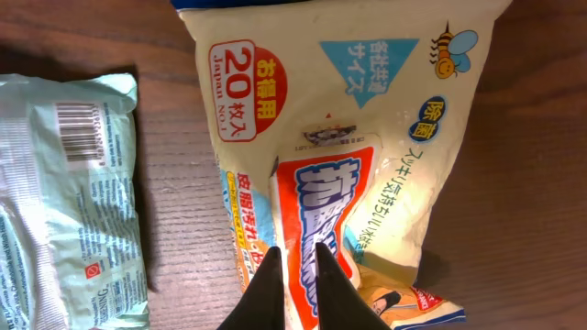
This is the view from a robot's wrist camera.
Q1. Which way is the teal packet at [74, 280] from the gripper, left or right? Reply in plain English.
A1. In the photo, the teal packet at [74, 280] is found to the left of the gripper.

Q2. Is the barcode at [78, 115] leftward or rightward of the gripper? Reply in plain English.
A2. Relative to the end effector, the barcode at [78, 115] falls on the left.

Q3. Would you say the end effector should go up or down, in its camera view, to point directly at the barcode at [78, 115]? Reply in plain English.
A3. To point right at the barcode at [78, 115], the image-frame shift for the gripper is up.

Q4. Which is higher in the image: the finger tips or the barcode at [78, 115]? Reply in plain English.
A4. The barcode at [78, 115] is higher in the image.

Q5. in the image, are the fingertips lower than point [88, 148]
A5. Yes.

